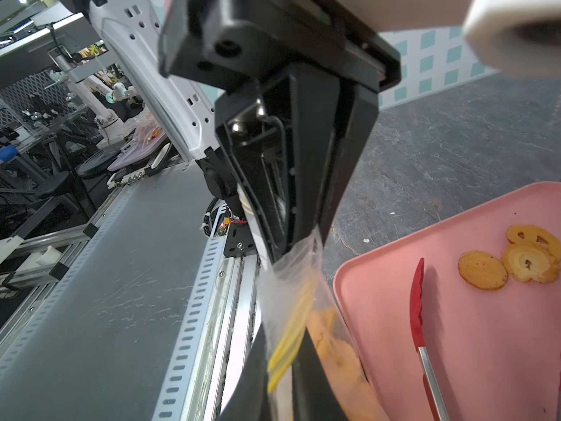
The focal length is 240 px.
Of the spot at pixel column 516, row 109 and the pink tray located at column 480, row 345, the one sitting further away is the spot at pixel column 516, row 109.
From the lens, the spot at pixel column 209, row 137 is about 0.330 m away.
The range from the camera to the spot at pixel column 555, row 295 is 0.221 m.
